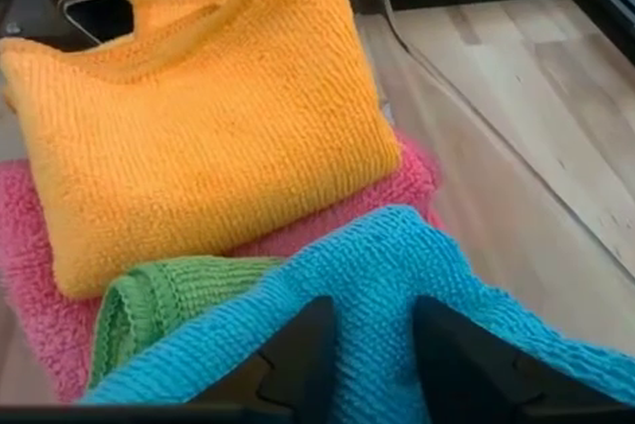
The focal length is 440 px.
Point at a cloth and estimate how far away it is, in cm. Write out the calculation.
Position in the image: (175, 174)
Edge pixels: (33, 171), (373, 84)
Apparent size = sqrt((373 - 33)^2 + (171 - 84)^2) = 351 px
Real size ≈ 10.4 cm
Depth = focal length * real size / apparent size = 440 * 10.4 / 351 = 13.0 cm
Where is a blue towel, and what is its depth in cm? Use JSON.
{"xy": [388, 260], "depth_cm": 10.7}
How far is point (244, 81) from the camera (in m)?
0.139
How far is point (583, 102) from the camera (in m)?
0.279
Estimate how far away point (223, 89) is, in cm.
13.9
